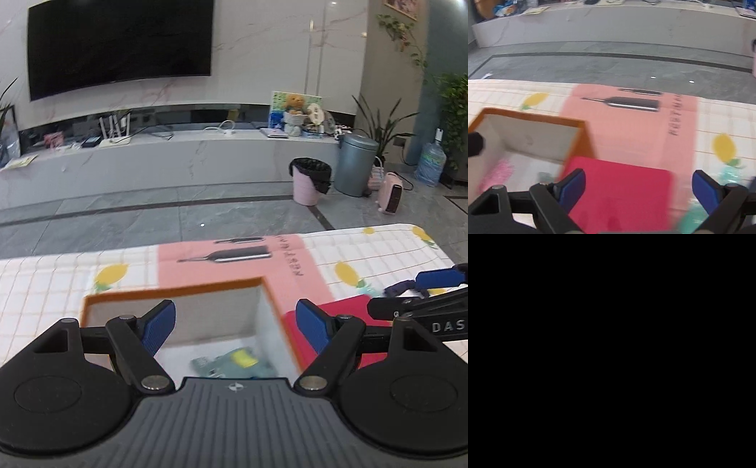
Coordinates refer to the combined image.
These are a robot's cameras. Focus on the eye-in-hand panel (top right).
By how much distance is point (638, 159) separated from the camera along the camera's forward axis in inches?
14.44

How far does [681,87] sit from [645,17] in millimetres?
630

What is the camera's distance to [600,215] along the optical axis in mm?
193

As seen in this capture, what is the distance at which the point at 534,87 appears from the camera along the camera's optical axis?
21.93 inches

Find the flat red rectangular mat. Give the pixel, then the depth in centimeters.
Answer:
[625, 196], 20.5 centimeters

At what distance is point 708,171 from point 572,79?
1.132 metres

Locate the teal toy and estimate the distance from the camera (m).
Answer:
[727,178], 0.299 m

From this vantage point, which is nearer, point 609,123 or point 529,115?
point 529,115

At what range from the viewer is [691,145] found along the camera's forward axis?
14.72 inches

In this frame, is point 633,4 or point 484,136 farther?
point 633,4

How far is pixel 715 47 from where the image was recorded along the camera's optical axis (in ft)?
4.602

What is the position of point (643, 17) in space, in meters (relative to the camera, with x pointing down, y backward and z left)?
(-0.708, -1.443, -0.206)

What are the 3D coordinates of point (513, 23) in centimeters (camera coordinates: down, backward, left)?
(-86.2, -178.2, 94.7)

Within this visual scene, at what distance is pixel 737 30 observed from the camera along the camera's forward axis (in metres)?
1.257

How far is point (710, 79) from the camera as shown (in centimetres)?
118.4

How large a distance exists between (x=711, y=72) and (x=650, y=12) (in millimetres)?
593

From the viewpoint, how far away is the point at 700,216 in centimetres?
24.4

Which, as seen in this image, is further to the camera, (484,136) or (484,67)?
(484,67)

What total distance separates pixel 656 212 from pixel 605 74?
1192 mm
